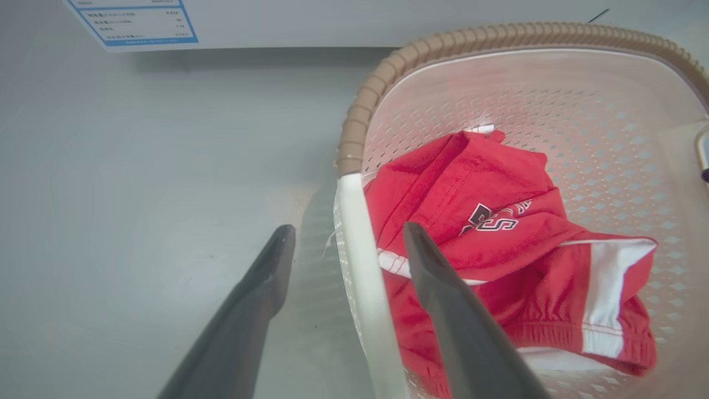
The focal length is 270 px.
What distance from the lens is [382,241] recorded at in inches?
8.57

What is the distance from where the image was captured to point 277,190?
0.25 meters

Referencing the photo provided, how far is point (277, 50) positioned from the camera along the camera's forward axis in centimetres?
26.2

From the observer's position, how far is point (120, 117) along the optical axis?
8.83 inches

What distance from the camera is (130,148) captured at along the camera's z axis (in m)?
0.22

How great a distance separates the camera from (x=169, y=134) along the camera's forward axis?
0.759 ft

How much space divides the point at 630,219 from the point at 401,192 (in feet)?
0.69

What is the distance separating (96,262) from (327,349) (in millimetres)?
200

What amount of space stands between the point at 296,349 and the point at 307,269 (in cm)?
6.9

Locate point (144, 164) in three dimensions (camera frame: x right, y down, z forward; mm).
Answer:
(-176, -41, 224)

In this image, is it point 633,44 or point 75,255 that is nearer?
point 633,44

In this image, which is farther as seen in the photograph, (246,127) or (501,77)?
(246,127)

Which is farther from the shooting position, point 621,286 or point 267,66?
point 267,66

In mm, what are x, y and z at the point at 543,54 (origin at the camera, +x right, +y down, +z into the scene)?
(109, -92, 152)

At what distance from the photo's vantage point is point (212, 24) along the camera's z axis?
0.644ft

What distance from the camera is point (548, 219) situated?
0.20 meters

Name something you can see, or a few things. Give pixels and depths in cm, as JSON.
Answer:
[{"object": "blue-printed label", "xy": [139, 22], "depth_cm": 18.3}]
